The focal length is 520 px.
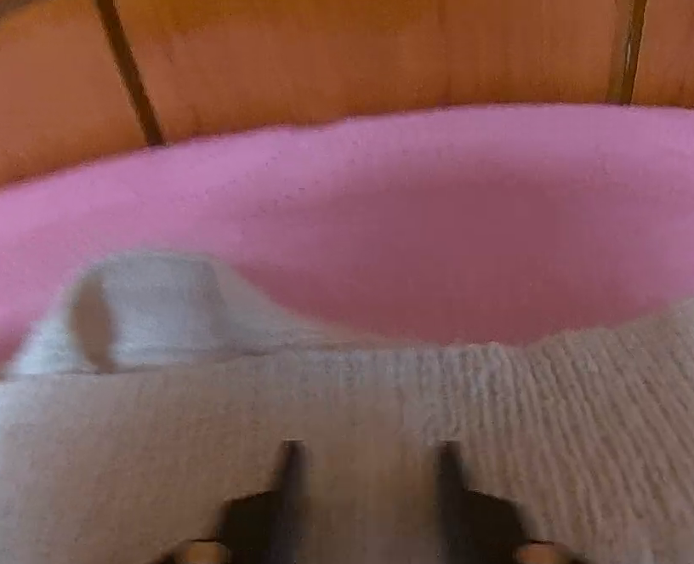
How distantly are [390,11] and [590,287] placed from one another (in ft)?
0.83

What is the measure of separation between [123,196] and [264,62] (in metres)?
0.15

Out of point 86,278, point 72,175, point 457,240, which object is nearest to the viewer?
point 86,278

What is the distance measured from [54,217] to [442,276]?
0.29 meters

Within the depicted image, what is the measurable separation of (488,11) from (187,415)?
34.9cm

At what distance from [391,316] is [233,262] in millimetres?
92

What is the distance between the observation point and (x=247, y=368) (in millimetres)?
176

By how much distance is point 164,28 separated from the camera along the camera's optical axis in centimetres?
35.4

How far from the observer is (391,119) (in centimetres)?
38.0

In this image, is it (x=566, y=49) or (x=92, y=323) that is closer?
(x=92, y=323)

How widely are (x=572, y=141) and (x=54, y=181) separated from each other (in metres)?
0.42

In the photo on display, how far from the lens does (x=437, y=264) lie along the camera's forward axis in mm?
251

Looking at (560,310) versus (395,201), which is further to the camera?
(395,201)

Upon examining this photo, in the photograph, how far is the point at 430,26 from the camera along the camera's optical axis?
1.179ft

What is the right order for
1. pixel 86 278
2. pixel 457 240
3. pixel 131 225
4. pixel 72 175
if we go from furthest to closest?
pixel 72 175, pixel 131 225, pixel 457 240, pixel 86 278

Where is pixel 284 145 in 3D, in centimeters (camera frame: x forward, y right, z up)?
(36.9, -4.5, 9.9)

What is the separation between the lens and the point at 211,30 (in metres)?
0.36

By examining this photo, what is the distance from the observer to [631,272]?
231 millimetres

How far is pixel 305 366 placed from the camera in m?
0.17

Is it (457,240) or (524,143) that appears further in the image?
(524,143)

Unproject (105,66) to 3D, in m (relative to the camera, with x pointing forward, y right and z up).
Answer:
(0.371, -0.197, 0.180)

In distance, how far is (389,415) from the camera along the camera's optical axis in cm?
14.6

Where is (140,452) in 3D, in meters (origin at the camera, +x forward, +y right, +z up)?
(0.149, -0.065, -0.052)
